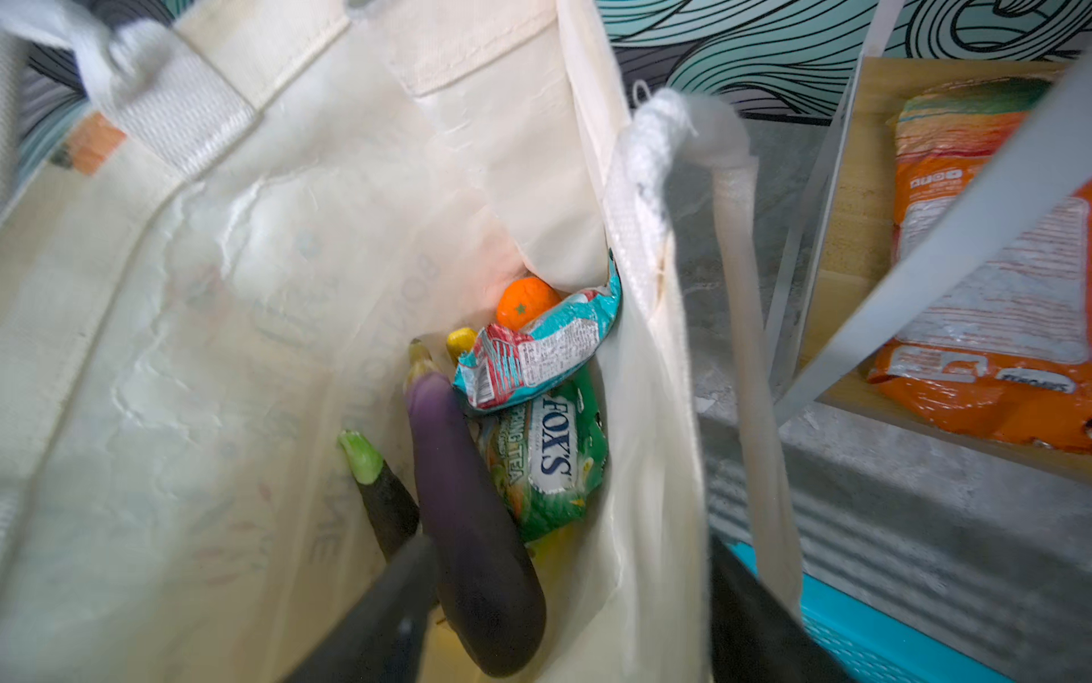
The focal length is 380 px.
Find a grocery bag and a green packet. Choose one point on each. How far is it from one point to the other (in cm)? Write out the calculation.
Grocery bag: pixel (297, 197), depth: about 16.8 cm
Green packet: pixel (540, 442), depth: about 20.1 cm
Offset in the image plane: about 15.1 cm
Depth offset = 20.1 - 16.8 = 3.3 cm
Total distance = sqrt(offset in the image plane^2 + depth offset^2) = sqrt(15.1^2 + 3.3^2) = 15.5 cm
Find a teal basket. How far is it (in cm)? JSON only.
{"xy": [885, 653], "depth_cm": 17.9}
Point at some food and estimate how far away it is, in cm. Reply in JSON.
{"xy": [987, 366], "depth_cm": 14.6}
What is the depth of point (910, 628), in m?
0.179
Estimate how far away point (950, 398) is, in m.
0.151
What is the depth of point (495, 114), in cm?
14.3
